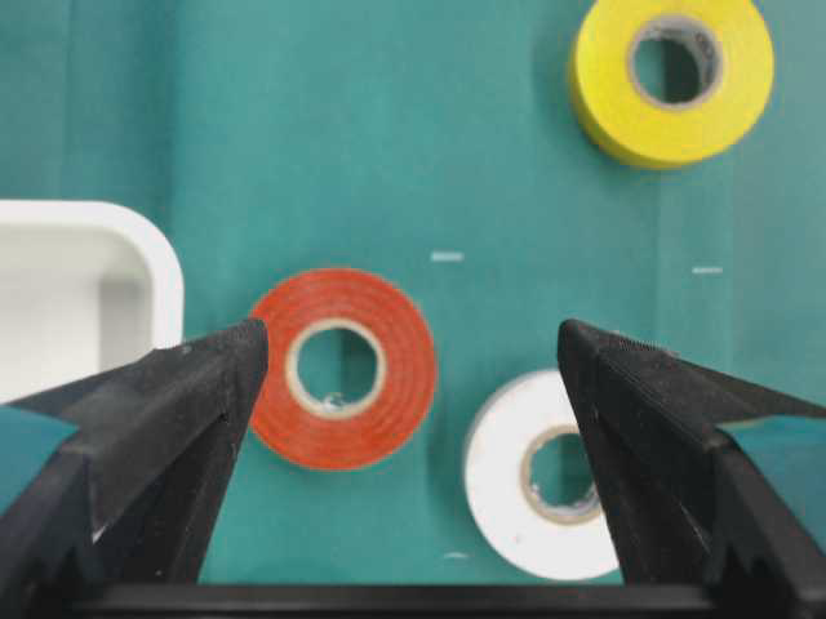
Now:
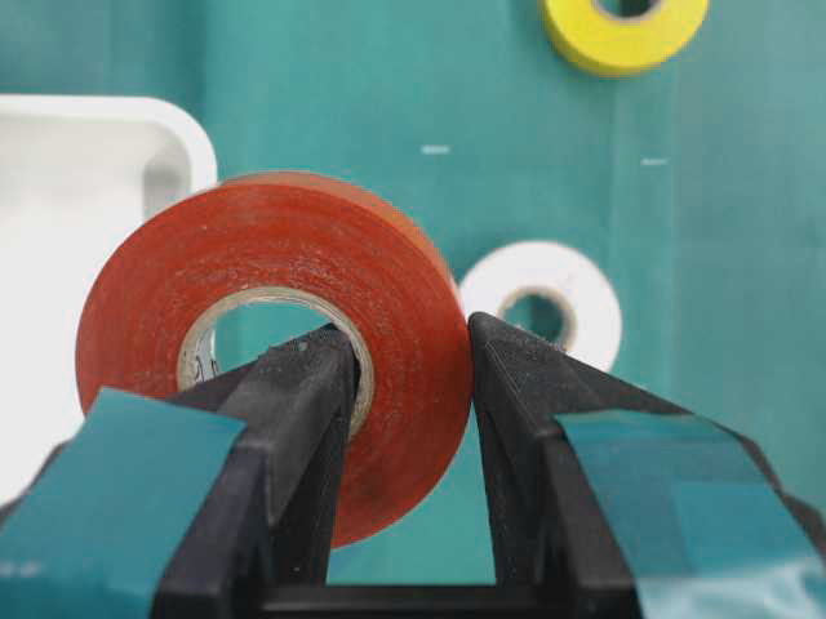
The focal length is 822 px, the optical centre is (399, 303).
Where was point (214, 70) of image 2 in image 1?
[184, 164]
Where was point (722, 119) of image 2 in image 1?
[786, 219]
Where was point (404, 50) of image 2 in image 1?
[408, 141]
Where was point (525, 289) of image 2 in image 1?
[556, 430]
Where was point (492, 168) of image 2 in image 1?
[513, 278]
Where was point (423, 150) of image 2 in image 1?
[432, 257]
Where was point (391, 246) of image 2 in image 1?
moved
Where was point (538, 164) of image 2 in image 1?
[569, 274]
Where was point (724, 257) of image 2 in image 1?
[793, 383]
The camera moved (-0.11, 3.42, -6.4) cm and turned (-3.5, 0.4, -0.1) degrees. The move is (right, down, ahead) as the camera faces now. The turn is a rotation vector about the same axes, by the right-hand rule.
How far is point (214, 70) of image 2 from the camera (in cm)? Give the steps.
Same point in image 1: (184, 164)
Lens distortion: small
With the camera's turn undone = (184, 164) rotated by (3.5, -0.4, 0.1) degrees = (175, 111)
Parallax in y = 111 − 70 = 41 px
Pixels from centre = 111 − 303 = -192 px
Depth = (focal length × move down − pixels from centre × move ahead) ÷ parallax = (822 × 3.42 − (-192) × (-6.4)) ÷ 41 = (2811.24 − 1228.8) ÷ 41 = 1582.44 ÷ 41 = 38.6 cm
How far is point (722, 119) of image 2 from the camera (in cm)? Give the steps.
Same point in image 1: (786, 219)
Lens distortion: small
With the camera's turn undone = (786, 219) rotated by (3.5, -0.4, 0.1) degrees = (782, 169)
Parallax in x = 782 − 722 = 60 px
Pixels from centre = 782 − 399 = 383 px
Depth = (focal length × move right − pixels from centre × move ahead) ÷ parallax = (822 × (-0.11) − 383 × (-6.4)) ÷ 60 = (-90.42 − (-2451.2)) ÷ 60 = 2360.78 ÷ 60 = 39.3 cm
